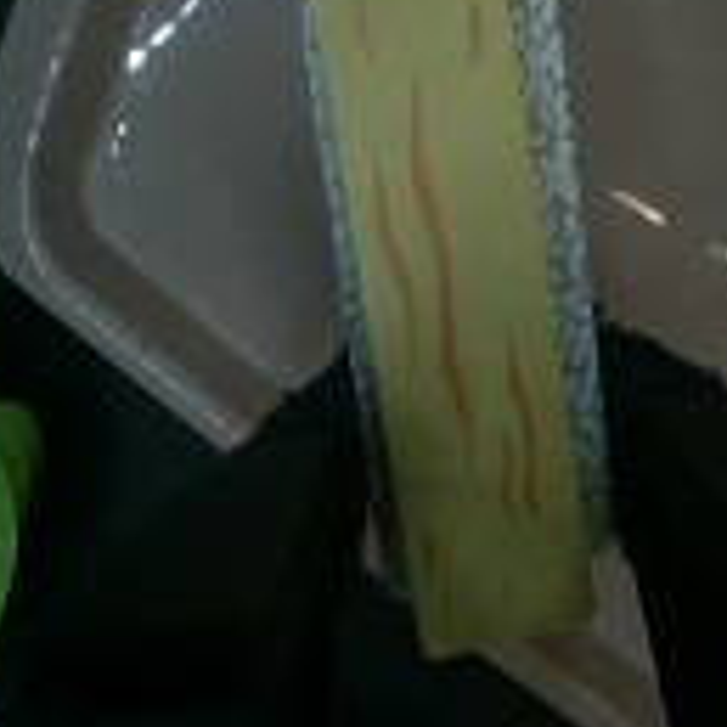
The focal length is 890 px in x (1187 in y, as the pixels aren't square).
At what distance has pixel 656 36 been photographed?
0.614ft

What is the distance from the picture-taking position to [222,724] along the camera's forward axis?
7.3 centimetres

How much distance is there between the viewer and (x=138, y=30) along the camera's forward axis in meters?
0.192

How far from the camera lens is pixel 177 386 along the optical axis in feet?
0.632

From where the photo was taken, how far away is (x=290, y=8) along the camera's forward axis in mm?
190

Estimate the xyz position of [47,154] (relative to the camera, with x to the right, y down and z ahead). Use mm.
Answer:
(-66, -33, 191)

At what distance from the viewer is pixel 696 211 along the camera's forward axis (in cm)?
19.4

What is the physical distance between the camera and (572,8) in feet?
0.614

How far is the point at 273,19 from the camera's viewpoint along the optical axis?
0.191m

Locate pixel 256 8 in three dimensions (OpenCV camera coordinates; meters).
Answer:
(-0.023, -0.058, 0.191)

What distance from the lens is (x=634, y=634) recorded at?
0.209 m
